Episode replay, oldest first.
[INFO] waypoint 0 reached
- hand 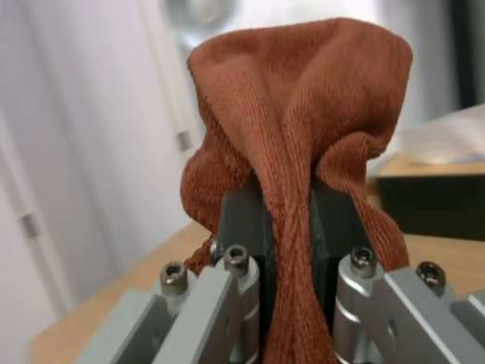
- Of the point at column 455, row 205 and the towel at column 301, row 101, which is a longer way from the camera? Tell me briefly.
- the point at column 455, row 205
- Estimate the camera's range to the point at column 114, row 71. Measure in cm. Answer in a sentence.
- Its depth is about 89.3 cm.
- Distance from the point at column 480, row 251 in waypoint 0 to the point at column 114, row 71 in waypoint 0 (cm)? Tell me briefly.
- Best guess: 87.7 cm.
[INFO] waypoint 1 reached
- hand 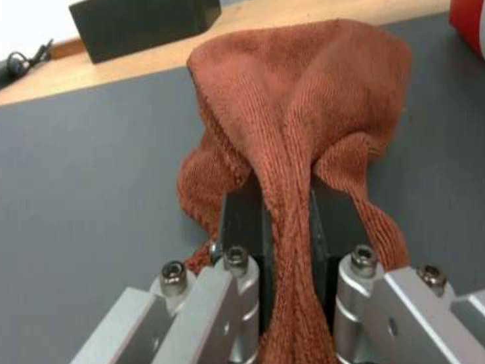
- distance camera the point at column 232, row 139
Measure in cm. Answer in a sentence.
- It's about 13.5 cm away.
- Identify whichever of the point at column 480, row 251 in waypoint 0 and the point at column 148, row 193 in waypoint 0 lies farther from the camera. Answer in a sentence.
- The point at column 148, row 193 in waypoint 0 lies farther out.
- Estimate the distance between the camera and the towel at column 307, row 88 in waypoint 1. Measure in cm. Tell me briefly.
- About 13.7 cm from the camera.
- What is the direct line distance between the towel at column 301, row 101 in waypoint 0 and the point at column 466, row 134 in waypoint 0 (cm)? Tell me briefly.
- About 42.9 cm apart.
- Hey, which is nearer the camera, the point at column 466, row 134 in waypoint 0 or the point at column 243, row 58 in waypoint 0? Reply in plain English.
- The point at column 243, row 58 in waypoint 0, by the look of it.
